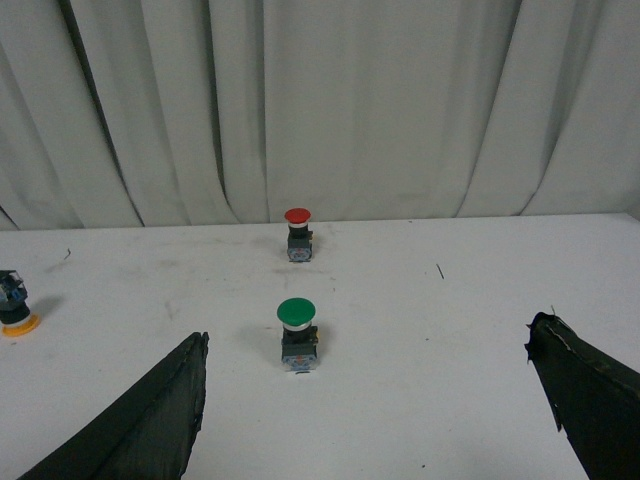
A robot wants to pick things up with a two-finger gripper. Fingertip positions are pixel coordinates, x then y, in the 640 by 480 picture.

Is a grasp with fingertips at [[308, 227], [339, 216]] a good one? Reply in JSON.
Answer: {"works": false, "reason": "finger_hits_object"}

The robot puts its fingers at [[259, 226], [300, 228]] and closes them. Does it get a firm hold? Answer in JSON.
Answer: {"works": false, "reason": "finger_hits_object"}

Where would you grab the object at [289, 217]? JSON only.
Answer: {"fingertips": [[274, 238], [321, 225]]}

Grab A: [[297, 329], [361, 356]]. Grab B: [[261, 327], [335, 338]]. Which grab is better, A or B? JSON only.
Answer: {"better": "B", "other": "finger_hits_object"}

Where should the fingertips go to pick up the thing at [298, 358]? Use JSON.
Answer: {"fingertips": [[269, 331], [326, 331]]}

